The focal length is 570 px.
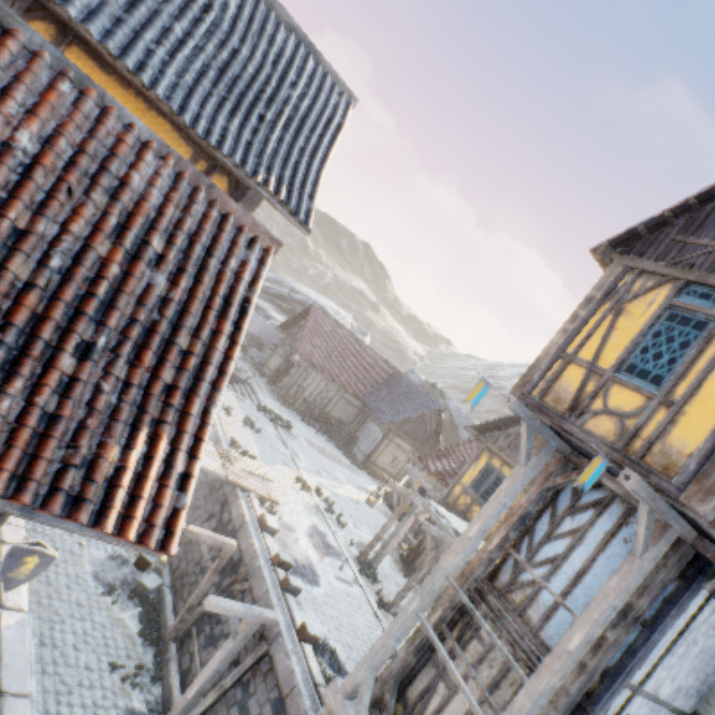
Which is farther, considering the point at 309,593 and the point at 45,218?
the point at 309,593

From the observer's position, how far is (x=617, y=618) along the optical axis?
24.9 ft

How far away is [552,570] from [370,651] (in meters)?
3.50

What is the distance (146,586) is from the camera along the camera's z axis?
647 inches

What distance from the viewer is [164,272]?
6.25 metres

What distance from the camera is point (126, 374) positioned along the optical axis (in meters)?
5.79

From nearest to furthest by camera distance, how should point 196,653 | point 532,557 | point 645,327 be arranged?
point 645,327
point 532,557
point 196,653

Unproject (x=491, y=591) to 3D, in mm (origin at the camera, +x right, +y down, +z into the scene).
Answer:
(2421, 4190, 9838)

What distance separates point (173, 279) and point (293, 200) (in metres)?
4.75

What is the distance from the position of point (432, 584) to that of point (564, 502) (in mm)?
2770

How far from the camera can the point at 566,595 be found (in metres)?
8.76

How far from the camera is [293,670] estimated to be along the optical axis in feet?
37.7

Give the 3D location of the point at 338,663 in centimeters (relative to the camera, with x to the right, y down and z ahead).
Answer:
(-36, 699, 1295)

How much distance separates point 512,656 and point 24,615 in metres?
7.21

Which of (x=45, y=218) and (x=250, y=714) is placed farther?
(x=250, y=714)

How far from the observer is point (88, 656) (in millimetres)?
13518

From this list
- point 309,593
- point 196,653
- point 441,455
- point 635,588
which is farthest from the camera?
point 441,455

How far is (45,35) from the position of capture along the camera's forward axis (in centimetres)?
859

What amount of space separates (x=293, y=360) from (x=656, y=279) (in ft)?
99.3

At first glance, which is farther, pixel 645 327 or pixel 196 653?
pixel 196 653

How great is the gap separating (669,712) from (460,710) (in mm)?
3290

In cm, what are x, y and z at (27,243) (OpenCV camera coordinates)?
(-274, -95, 535)

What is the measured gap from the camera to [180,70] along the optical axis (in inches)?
376
